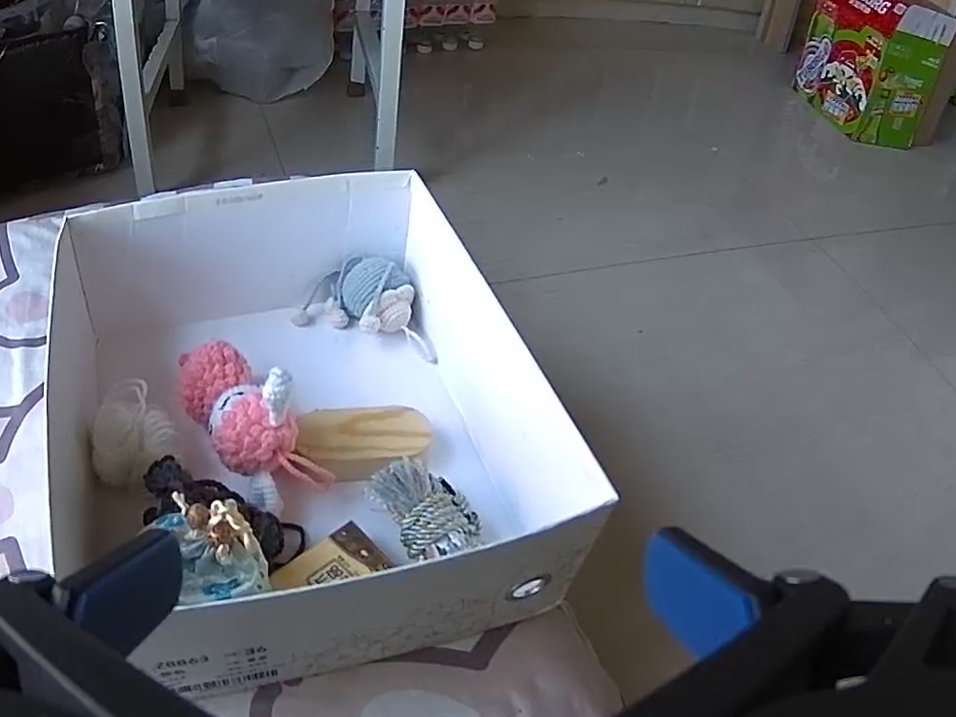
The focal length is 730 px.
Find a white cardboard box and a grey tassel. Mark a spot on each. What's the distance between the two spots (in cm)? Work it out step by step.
White cardboard box: pixel (454, 614), depth ≈ 34.1 cm
Grey tassel: pixel (428, 509), depth ≈ 40.9 cm
Difference in the image plane ≈ 4.1 cm
Depth difference = 40.9 − 34.1 = 6.8 cm
Distance = √(difference in the image plane² + depth difference²) = √(4.1² + 6.8²) = 7.9 cm
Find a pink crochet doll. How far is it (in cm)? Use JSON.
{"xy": [249, 420], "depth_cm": 40.1}
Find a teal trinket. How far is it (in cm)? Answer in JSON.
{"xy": [221, 553], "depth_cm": 32.8}
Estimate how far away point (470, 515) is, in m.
0.42
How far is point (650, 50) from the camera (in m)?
1.57
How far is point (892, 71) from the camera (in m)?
1.25
